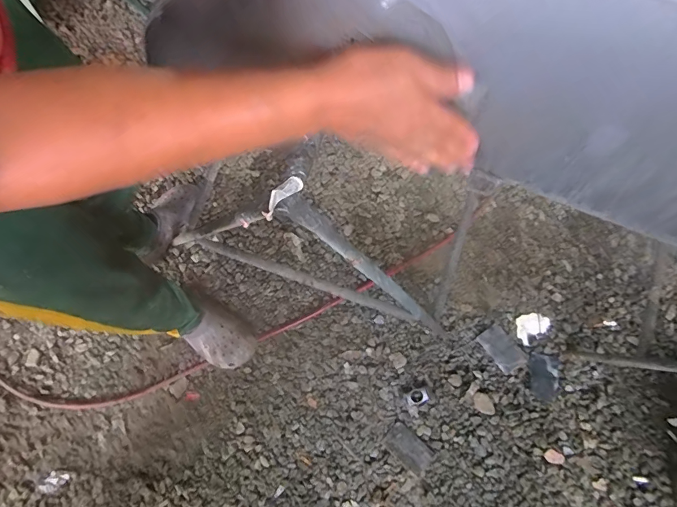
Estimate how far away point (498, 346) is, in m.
1.070
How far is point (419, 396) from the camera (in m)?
1.033
